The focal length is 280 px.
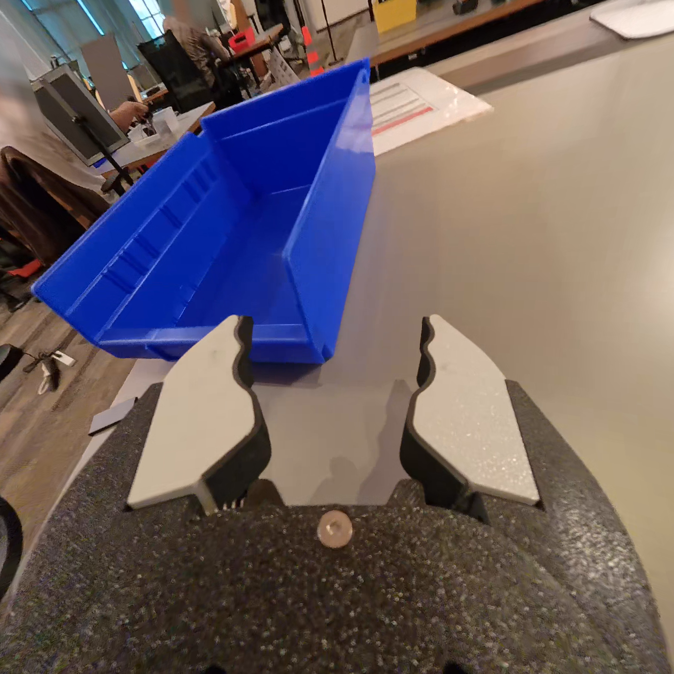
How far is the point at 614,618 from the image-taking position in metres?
0.043

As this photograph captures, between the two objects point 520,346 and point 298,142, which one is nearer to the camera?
point 520,346

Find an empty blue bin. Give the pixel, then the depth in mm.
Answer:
(328, 204), 179 mm

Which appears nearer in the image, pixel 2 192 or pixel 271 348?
pixel 271 348

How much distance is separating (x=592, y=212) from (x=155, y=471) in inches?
12.04

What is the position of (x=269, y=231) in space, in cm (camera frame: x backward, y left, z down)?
(-34.6, 8.2, -13.0)

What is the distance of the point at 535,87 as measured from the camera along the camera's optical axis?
1.132ft

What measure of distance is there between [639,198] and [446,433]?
0.270m

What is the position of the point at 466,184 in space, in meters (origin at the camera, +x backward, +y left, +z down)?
(-0.281, -0.129, -0.152)

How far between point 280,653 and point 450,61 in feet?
2.296

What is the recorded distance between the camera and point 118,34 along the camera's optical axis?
4.649m

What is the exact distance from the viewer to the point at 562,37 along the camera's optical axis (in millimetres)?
399

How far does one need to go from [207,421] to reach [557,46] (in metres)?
0.622

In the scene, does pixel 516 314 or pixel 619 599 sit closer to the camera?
pixel 619 599

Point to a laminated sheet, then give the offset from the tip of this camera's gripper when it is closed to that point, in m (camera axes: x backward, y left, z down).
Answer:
[412, 105], offset (-0.281, -0.114, -0.337)

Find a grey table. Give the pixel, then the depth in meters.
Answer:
[510,255], 0.216 meters

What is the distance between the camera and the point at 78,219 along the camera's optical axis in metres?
1.428

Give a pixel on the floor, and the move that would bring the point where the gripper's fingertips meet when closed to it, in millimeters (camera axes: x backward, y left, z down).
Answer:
(54, 419), offset (-1497, 1636, 490)

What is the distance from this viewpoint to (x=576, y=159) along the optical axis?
0.253 meters

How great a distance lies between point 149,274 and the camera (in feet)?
0.900

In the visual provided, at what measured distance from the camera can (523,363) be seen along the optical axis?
169 millimetres
